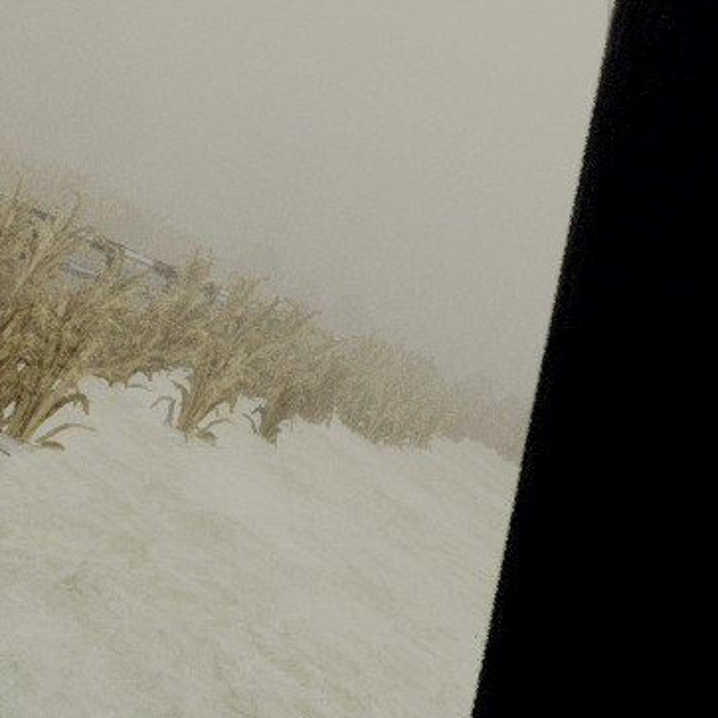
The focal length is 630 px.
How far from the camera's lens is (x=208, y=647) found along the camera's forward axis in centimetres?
489

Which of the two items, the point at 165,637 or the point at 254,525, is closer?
the point at 165,637

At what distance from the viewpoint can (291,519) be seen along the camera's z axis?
28.3 ft

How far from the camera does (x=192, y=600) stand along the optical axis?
5381mm

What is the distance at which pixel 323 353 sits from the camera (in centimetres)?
1454

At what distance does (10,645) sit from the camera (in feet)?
12.1

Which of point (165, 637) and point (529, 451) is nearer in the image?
point (529, 451)

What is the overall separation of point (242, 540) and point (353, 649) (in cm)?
166

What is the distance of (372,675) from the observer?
6066mm

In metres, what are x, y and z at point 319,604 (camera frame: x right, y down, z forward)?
(-0.45, 2.53, 6.77)

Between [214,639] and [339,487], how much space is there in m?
6.46

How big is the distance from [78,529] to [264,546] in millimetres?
2490

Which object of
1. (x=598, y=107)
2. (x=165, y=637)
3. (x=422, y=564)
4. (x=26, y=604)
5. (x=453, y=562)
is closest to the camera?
(x=598, y=107)

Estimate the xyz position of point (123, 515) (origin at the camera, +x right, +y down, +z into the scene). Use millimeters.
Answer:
(-2306, 1513, 6032)

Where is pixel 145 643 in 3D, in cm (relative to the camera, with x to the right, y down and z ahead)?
(-153, 200, 447)

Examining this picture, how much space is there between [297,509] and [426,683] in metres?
3.19

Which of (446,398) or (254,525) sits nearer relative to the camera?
(254,525)

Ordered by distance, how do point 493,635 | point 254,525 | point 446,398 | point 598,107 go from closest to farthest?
point 493,635 → point 598,107 → point 254,525 → point 446,398

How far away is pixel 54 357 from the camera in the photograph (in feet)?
16.4

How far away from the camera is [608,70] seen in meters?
0.71

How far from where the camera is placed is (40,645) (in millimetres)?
3828

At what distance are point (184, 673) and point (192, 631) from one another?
524 millimetres
